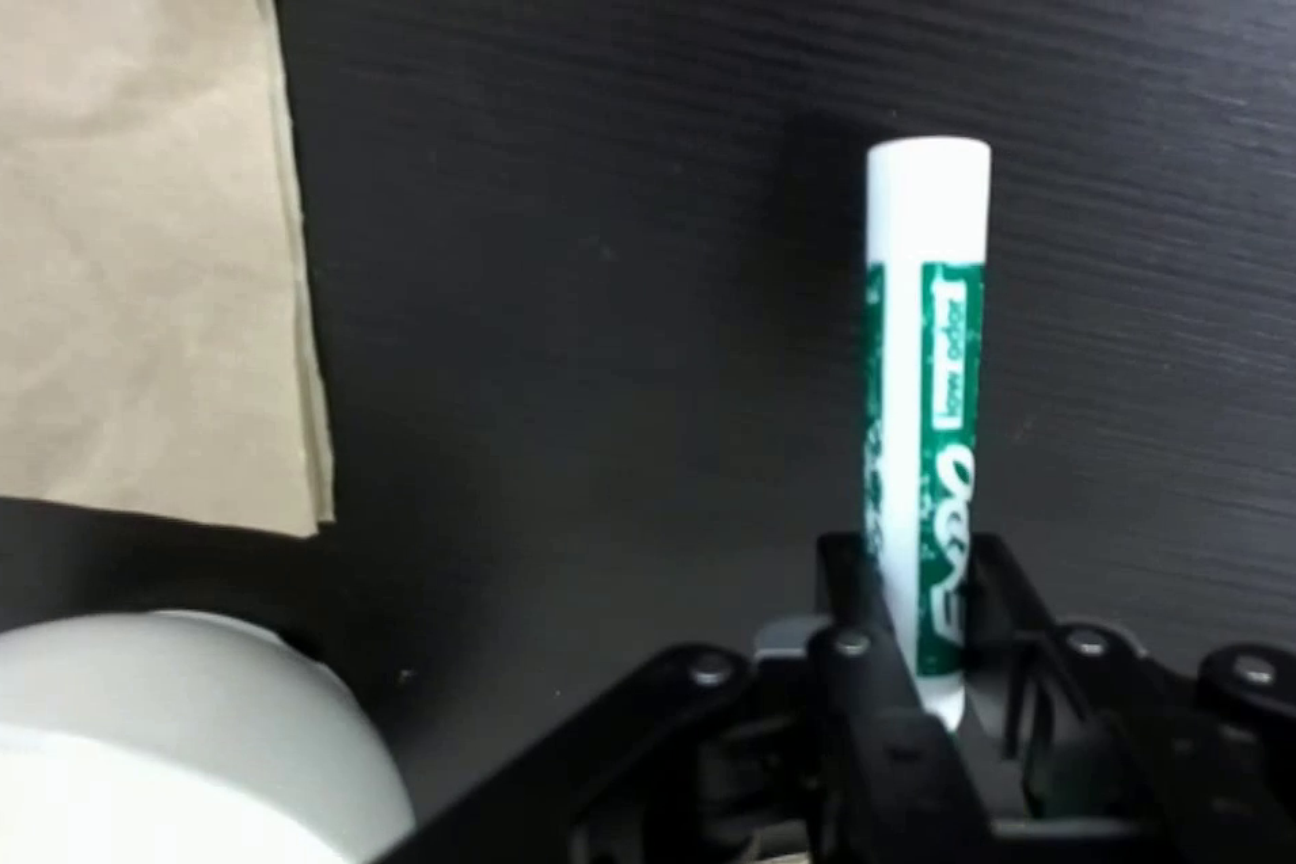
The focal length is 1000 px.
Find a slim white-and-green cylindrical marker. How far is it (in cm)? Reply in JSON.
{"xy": [927, 208], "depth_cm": 14.1}
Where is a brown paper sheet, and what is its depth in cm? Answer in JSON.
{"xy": [83, 364], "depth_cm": 19.1}
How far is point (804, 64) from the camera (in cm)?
16.0
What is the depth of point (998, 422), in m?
0.20
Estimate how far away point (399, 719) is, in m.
0.24
